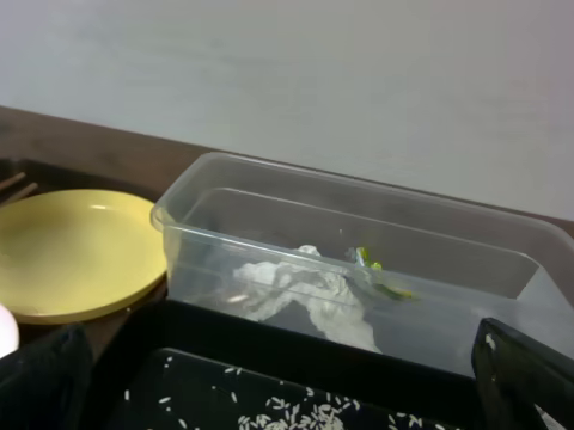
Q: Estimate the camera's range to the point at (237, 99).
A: ~58.3 cm
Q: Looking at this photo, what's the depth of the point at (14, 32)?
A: ~58.7 cm
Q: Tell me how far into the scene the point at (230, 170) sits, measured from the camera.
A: ~34.5 cm
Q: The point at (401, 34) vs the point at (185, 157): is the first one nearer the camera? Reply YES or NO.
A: YES
